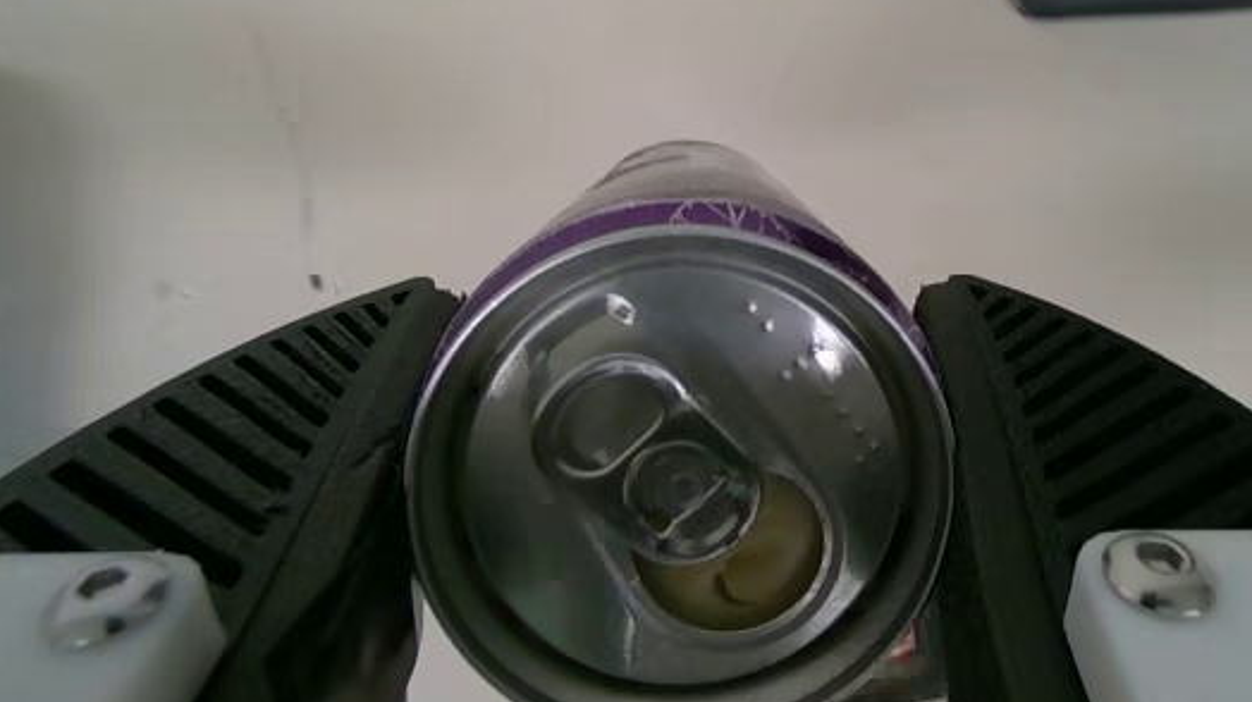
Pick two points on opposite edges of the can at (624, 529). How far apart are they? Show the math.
True size ≈ 5.8 cm
Edges: (482, 672), (879, 275)
Apparent size = sqrt((879 - 482)^2 + (672 - 275)^2) = 561 px
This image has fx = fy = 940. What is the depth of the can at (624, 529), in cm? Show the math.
Depth = focal length * true size / apparent size = 940 * 5.8 / 561 = 9.7 cm
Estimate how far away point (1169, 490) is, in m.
0.081
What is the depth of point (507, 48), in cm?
43.1
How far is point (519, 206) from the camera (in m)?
0.412
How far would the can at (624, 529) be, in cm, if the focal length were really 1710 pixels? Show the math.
Depth = focal length * true size / apparent size = 1710 * 5.8 / 561 = 17.7 cm
